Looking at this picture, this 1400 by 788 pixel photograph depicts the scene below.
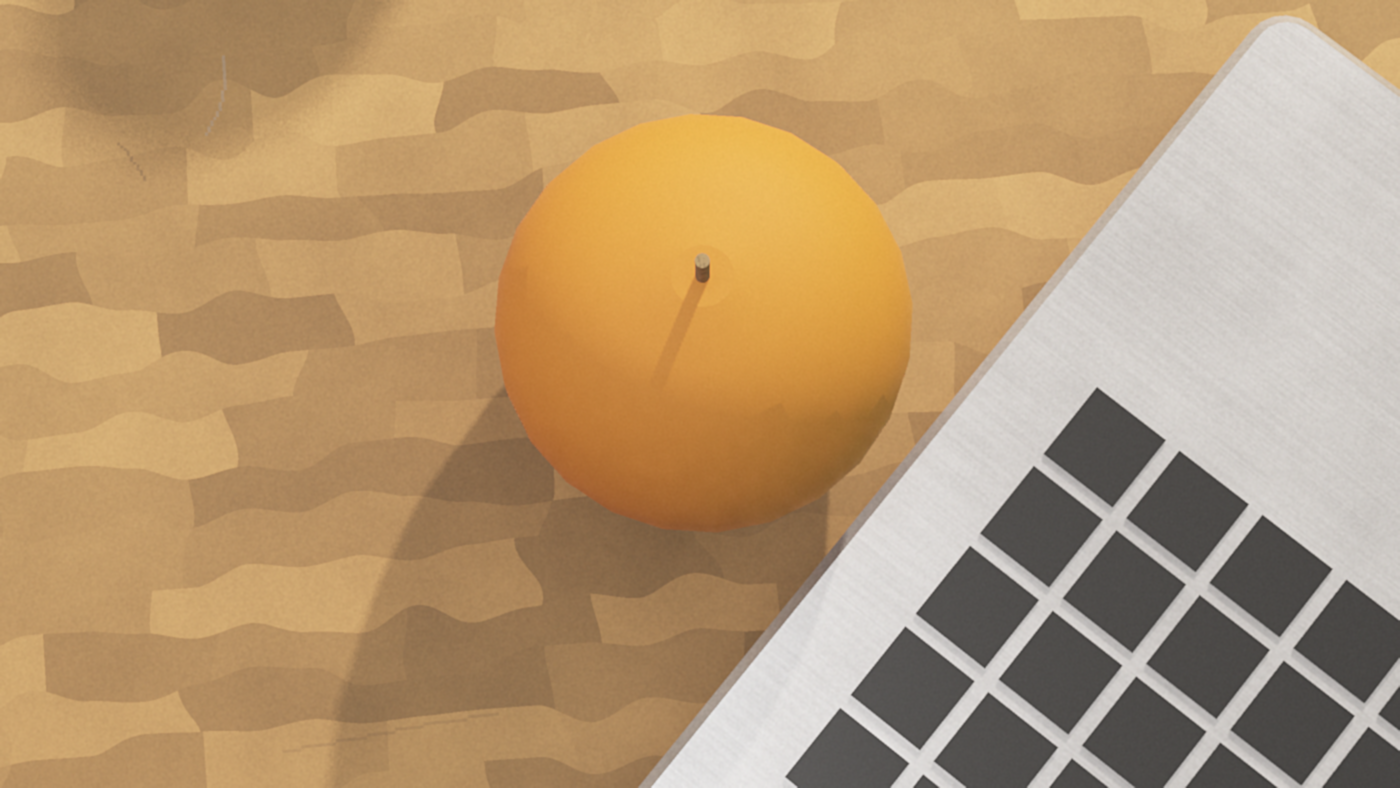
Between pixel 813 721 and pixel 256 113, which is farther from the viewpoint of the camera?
pixel 256 113

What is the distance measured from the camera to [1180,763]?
56.0 cm

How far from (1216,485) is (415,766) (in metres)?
0.16

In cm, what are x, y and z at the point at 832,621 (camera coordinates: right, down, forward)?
(2.4, 4.1, 56.7)

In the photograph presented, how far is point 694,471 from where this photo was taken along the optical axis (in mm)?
530

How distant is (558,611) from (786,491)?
0.06 meters

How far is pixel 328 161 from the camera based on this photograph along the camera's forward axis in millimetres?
598

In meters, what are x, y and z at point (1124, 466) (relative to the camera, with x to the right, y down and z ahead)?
(0.078, 0.013, 0.571)

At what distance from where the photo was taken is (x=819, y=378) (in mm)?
527

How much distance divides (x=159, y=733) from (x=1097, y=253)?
0.20 metres

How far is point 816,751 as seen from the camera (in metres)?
0.56

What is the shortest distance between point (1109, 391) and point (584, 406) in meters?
0.11

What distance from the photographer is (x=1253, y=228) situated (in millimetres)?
582

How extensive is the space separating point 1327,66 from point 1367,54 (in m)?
0.02

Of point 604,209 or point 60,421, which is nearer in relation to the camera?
point 604,209

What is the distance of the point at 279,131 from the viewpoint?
599 mm

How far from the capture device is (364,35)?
603 millimetres

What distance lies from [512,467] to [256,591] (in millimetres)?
53

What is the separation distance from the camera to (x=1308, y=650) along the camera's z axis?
1.850ft

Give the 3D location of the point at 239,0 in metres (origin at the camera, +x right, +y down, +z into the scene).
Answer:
(-0.089, -0.076, 0.605)

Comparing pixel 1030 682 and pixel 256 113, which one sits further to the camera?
pixel 256 113
